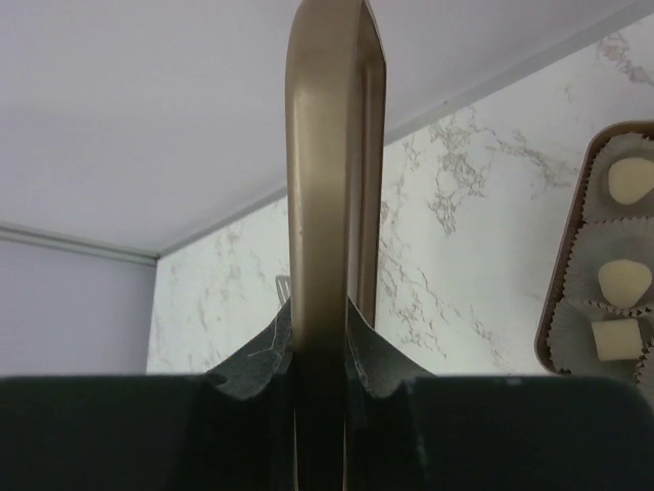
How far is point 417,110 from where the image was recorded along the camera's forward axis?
47.2cm

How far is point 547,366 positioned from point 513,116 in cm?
24.3

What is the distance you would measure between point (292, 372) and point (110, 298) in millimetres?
961

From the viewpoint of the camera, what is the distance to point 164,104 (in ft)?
1.49

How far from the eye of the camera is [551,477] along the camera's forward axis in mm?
29

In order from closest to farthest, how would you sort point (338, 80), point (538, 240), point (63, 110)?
point (338, 80), point (538, 240), point (63, 110)

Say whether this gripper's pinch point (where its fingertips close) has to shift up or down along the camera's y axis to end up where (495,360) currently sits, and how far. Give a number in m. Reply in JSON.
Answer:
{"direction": "down", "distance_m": 0.081}

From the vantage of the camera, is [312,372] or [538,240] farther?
[538,240]

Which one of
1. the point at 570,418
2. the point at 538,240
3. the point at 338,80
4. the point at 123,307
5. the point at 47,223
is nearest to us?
the point at 570,418

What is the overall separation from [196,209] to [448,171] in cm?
46.7

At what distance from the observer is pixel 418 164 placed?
46.3cm

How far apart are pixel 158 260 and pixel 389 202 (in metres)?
0.67

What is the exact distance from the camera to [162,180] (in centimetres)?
62.3

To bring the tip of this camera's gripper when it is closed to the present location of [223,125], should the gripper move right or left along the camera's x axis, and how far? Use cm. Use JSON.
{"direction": "left", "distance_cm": 12.4}

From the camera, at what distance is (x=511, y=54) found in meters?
0.39

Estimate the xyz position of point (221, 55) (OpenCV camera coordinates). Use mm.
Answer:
(-102, -187, 390)

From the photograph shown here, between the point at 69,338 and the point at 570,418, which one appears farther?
the point at 69,338

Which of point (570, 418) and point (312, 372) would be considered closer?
point (570, 418)

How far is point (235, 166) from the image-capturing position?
58.6 centimetres

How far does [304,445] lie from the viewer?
89 mm

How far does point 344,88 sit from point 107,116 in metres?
0.50

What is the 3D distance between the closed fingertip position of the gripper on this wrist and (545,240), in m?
0.28

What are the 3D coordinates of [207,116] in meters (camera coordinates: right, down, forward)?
(-0.140, -0.156, 0.476)

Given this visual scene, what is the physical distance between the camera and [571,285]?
30.3 cm

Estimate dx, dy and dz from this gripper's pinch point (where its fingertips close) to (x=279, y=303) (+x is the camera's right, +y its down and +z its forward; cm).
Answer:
(-6.5, 6.3, 43.9)

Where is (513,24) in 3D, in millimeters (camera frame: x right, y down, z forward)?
(171, -202, 359)

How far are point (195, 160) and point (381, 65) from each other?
0.46 m
